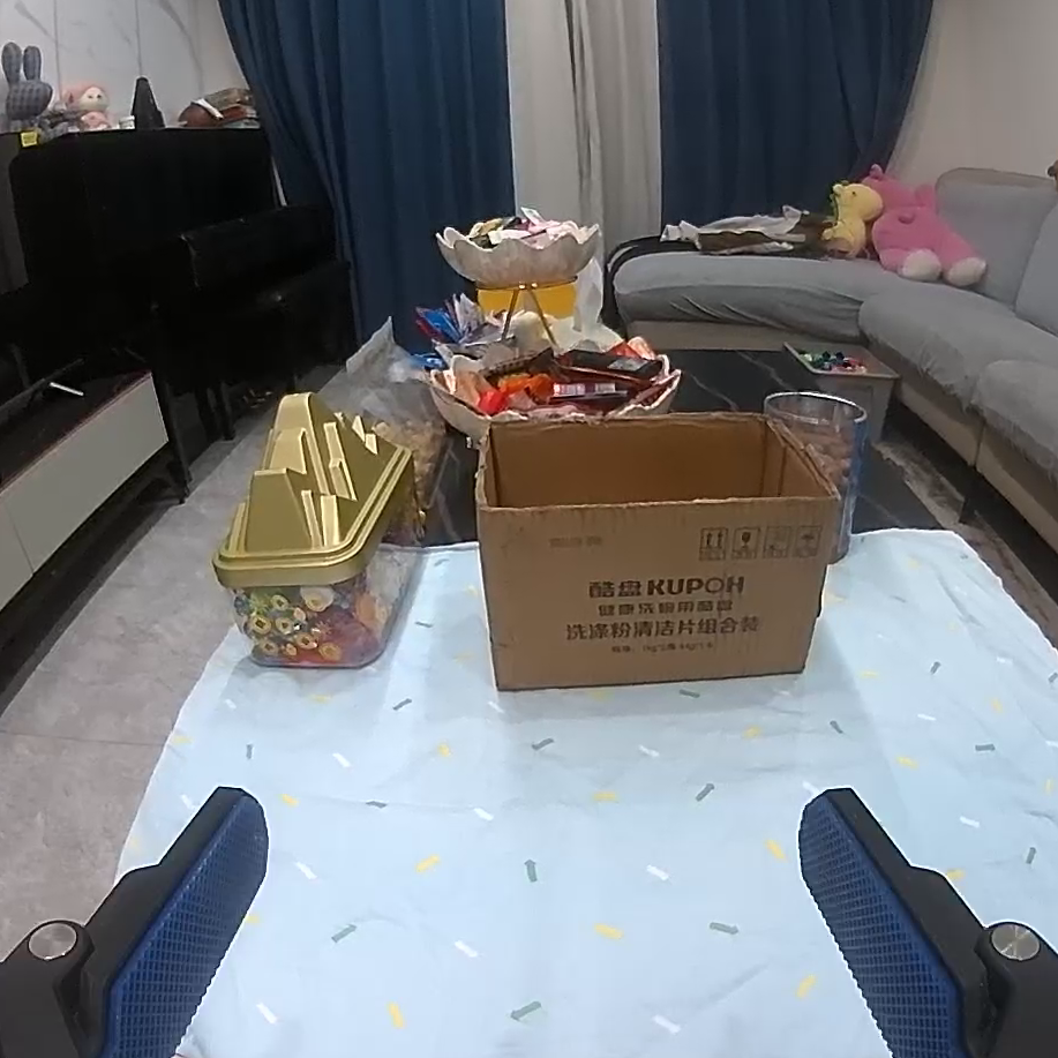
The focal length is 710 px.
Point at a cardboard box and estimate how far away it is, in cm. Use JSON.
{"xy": [659, 552], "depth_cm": 44.3}
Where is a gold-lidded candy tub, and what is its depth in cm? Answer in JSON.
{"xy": [316, 552], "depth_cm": 49.4}
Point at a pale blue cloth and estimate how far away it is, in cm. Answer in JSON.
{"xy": [541, 853], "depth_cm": 39.8}
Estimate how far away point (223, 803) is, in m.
0.10
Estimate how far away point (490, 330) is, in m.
1.12
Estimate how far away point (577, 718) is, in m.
0.49
